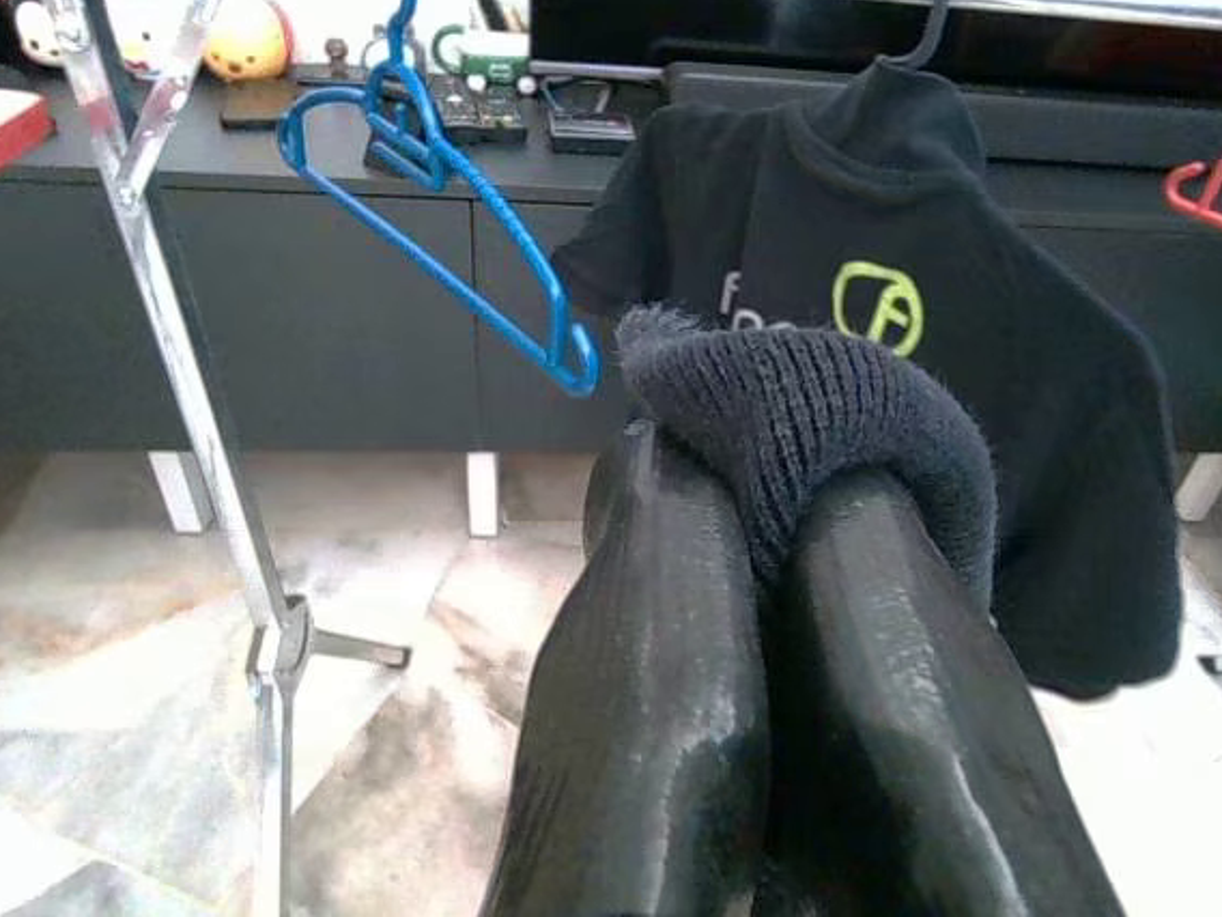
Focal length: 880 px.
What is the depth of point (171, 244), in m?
0.557
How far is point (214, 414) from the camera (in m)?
0.625
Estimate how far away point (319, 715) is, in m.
0.987
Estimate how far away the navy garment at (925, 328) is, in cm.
55.1
